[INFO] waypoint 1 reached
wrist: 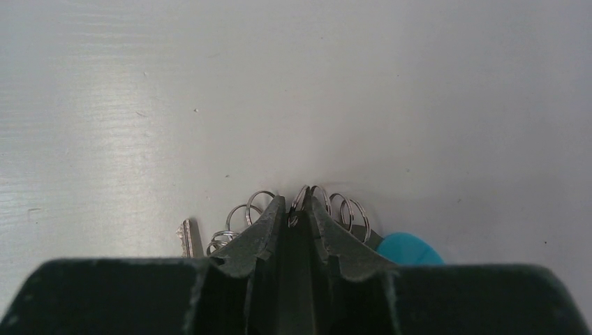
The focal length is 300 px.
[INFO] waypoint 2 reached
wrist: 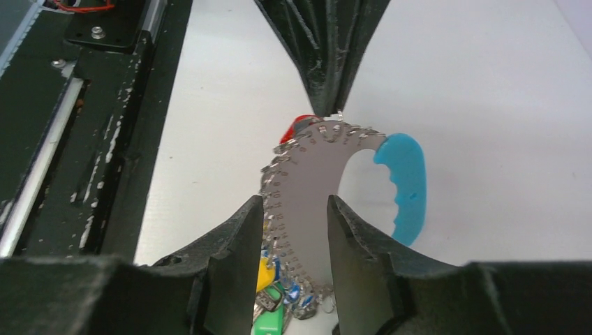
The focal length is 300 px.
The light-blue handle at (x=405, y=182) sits 0.099 meters from the gripper's fingertips.
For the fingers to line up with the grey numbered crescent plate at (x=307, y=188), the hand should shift 0.008 meters right.
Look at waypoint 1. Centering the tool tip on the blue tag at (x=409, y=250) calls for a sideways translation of 0.057 meters right.
